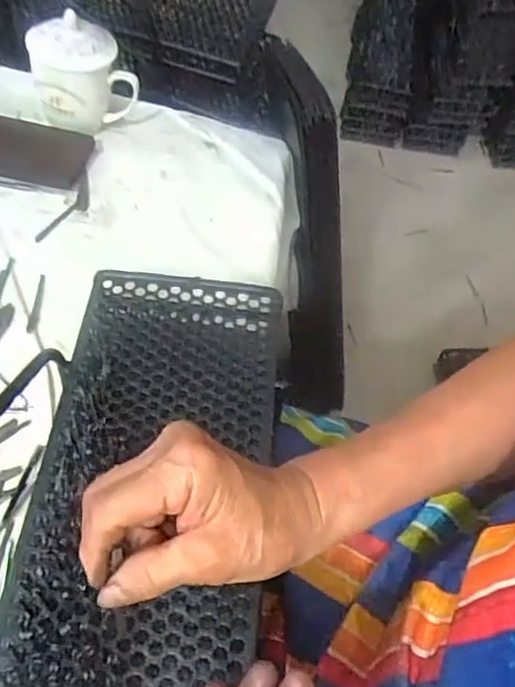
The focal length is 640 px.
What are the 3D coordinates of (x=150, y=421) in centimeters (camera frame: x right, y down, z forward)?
(-7.3, 5.3, 42.8)

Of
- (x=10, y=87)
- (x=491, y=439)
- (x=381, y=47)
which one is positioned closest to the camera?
(x=491, y=439)

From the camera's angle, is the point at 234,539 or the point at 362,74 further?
the point at 362,74

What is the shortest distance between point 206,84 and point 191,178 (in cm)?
18.1

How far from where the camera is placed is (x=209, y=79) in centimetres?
80.6

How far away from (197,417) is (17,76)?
514mm

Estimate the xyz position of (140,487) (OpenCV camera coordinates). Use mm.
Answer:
(-51, 62, 269)

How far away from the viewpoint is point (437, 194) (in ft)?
5.68

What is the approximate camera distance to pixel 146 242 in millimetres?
627

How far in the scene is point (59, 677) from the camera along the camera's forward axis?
313mm

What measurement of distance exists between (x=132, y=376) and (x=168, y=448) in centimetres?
18.3

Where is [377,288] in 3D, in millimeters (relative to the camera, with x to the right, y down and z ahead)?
(268, -119, 1464)

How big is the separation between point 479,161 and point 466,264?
45.3cm

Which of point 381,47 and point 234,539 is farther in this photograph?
point 381,47

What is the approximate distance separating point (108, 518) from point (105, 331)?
22.3cm

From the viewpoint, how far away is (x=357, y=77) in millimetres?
1727

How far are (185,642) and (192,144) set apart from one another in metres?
0.56

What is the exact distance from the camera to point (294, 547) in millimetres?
290

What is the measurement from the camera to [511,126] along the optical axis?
5.871 feet

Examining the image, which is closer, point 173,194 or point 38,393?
point 38,393

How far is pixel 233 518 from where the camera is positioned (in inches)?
10.88

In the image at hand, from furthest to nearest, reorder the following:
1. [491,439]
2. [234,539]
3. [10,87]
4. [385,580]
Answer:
[10,87]
[385,580]
[491,439]
[234,539]

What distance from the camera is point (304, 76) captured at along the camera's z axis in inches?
27.95
